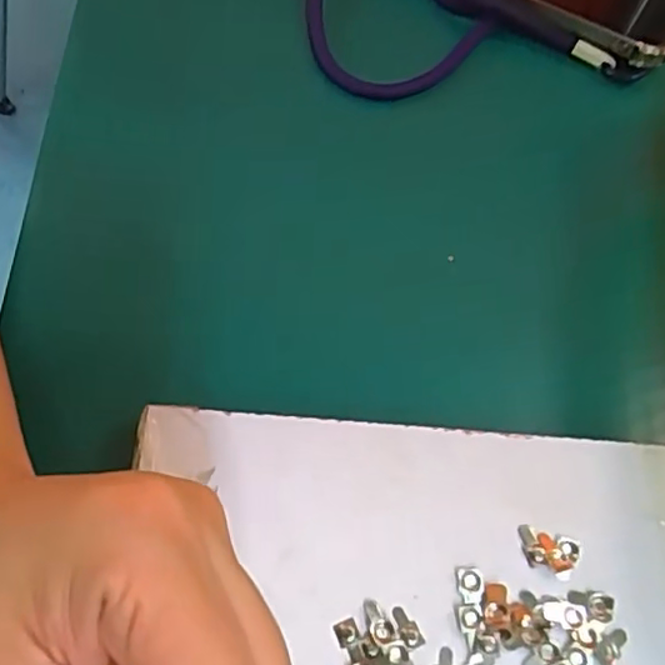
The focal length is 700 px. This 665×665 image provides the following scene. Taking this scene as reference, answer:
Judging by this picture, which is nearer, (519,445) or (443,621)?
(443,621)

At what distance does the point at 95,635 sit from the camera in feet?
0.443

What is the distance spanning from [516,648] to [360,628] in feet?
0.164

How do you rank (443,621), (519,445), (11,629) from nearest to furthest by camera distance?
(11,629) < (443,621) < (519,445)

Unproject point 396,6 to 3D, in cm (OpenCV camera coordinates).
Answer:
(3.4, -17.8, 38.1)

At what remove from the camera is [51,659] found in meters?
0.138

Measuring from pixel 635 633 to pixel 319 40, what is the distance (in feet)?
0.972

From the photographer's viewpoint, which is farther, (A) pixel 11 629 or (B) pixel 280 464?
(B) pixel 280 464

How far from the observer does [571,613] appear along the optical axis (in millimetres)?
245

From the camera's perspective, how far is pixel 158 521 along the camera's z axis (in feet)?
0.458

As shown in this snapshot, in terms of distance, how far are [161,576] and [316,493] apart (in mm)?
123

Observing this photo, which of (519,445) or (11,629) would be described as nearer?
(11,629)

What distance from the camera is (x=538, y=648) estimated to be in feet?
0.784

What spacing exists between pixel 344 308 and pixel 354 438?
0.278 m

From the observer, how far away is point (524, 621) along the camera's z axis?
24.1cm

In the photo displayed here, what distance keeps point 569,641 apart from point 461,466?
6.3cm

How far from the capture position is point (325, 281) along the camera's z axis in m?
0.531

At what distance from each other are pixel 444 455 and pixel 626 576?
70 millimetres

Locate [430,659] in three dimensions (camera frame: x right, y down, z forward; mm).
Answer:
(31, 105, 237)

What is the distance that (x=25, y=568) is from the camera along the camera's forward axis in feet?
0.452

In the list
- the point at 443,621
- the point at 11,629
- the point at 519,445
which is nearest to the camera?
the point at 11,629

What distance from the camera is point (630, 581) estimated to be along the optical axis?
0.252m

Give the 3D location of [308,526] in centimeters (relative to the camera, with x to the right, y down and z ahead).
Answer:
(-0.9, 6.8, 25.0)
